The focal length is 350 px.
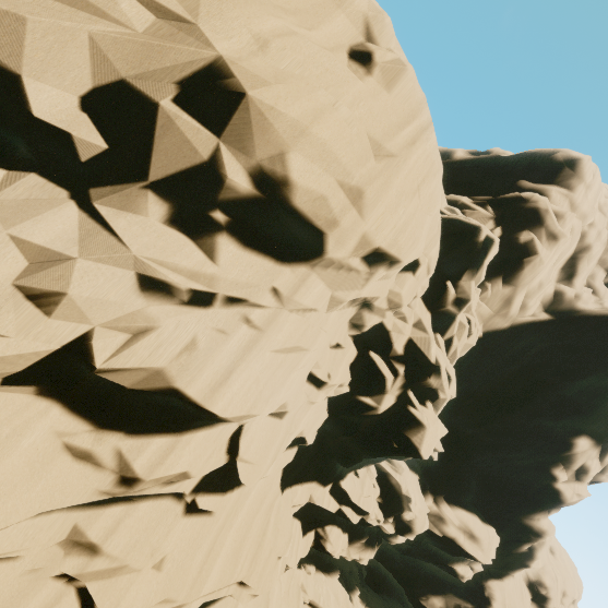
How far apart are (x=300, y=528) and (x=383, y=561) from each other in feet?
73.2

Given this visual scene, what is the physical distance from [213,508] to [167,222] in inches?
286

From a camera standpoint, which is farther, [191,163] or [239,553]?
[239,553]

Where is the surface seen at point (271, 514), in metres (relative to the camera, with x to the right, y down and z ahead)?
(-1.12, 7.26, 12.41)

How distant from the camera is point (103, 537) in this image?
7297mm

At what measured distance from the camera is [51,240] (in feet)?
15.6

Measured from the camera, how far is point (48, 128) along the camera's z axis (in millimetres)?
4381

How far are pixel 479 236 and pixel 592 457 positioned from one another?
2577 cm

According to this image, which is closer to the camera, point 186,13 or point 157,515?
point 186,13

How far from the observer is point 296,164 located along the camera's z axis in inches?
219

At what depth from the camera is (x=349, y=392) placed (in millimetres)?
13432

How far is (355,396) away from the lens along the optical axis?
44.2ft

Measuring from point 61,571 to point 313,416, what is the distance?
7.21 metres

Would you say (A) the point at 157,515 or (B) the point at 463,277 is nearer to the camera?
(A) the point at 157,515

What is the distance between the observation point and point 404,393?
14.1 meters

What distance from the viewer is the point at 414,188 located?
8068mm

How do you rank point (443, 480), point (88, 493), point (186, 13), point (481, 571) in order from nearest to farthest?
1. point (186, 13)
2. point (88, 493)
3. point (443, 480)
4. point (481, 571)

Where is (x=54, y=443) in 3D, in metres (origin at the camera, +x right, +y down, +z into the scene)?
(-4.03, 2.24, 5.82)

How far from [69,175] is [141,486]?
5484mm

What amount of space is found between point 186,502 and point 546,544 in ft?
115

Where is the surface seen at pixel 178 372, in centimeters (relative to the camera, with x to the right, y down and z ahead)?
(-209, 113, 591)

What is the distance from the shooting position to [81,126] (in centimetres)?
450

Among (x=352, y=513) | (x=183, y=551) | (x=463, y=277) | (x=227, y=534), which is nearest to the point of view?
(x=183, y=551)
